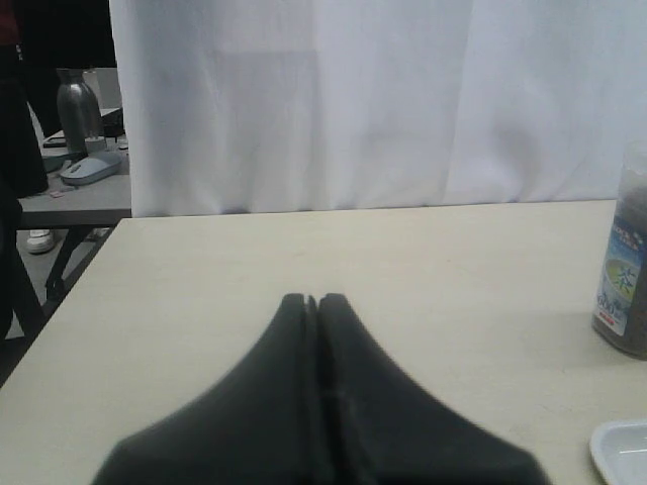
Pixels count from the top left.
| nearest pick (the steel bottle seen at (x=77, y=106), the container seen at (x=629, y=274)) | The container |
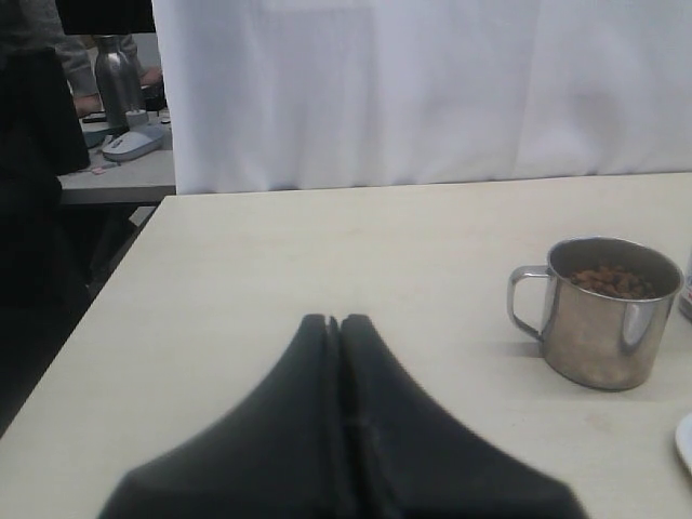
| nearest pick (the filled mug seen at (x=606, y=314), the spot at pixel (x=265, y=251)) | The filled mug seen at (x=606, y=314) |
